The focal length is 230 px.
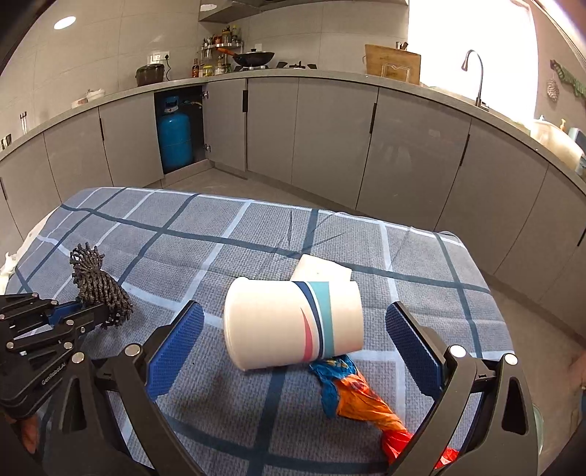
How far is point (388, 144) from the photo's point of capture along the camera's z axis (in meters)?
0.886

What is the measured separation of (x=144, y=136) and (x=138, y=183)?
13.15 inches

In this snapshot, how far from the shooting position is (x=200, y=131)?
63.21 inches

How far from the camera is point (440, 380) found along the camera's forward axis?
0.055m

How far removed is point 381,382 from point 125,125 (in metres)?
1.633

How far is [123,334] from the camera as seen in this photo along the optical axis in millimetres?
162

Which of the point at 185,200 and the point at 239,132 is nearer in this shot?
the point at 185,200

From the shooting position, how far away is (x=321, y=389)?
151 mm

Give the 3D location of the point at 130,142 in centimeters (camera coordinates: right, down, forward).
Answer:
(-104.8, -63.6, 107.4)

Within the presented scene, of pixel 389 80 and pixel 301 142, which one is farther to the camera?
pixel 301 142

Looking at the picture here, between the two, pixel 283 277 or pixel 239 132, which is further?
pixel 239 132

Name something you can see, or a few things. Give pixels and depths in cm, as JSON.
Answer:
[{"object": "folded white paper scrap", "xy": [322, 269], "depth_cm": 21.5}, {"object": "desk", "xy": [421, 256], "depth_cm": 27.9}]

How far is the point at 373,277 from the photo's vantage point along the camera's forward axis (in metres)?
0.245

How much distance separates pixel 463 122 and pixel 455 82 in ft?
1.940

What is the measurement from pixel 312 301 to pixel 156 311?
0.530 feet

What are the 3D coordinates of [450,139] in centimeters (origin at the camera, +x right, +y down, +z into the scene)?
(64.9, -42.0, 69.7)

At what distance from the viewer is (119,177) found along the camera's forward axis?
112.6cm

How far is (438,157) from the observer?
77.2 centimetres
